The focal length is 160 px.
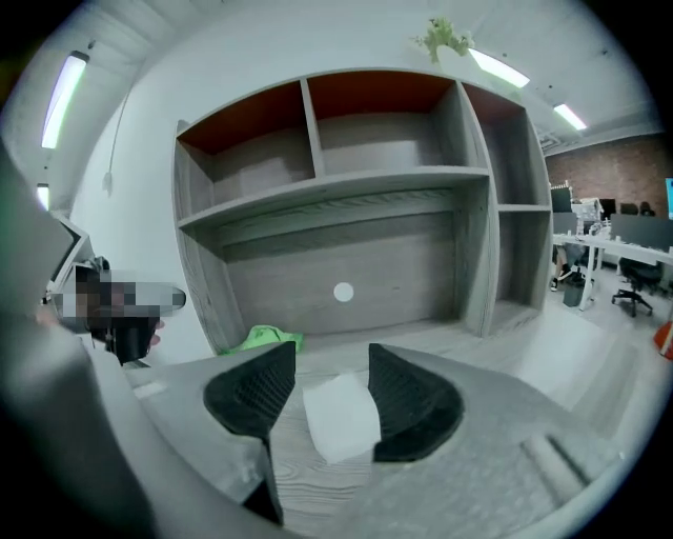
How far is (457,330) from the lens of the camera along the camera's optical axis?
313 mm

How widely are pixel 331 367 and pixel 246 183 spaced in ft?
1.540

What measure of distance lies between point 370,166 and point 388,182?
11.5 centimetres

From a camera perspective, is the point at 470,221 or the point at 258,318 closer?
the point at 470,221

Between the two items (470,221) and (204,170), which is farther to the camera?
(204,170)

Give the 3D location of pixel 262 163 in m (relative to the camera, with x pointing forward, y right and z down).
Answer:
(0.329, -0.180, -0.256)

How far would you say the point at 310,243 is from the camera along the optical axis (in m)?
0.365

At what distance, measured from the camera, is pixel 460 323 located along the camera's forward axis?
1.091 feet

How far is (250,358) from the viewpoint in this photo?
0.240 ft

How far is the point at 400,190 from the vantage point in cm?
30.3

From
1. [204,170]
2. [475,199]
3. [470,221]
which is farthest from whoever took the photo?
[204,170]

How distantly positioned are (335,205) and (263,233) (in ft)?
0.593

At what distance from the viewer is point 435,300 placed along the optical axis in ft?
1.243

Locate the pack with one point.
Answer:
(339, 416)

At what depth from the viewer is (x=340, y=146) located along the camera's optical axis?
31.5cm

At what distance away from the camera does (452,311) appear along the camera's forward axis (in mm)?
377

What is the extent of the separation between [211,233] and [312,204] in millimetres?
267

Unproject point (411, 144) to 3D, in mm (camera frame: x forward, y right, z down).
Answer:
(302, 181, -294)
